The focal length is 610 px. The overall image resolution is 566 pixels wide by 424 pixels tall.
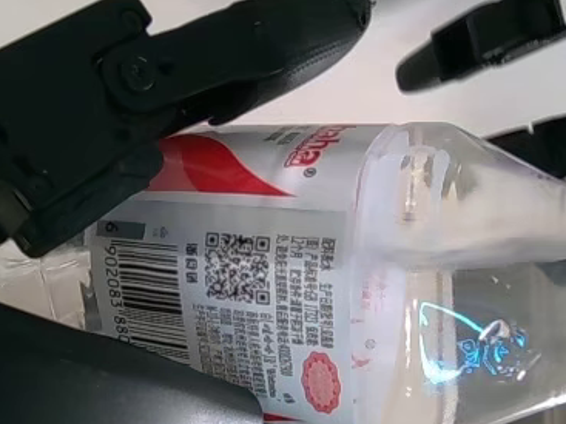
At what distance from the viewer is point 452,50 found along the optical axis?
0.283 metres

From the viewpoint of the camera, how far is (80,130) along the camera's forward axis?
0.081 metres

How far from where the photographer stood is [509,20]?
0.255 meters

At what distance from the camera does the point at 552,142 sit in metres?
0.275

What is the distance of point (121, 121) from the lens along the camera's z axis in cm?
8.5

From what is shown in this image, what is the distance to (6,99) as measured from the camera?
0.076m

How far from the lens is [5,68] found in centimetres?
7.6

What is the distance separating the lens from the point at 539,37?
0.255 metres
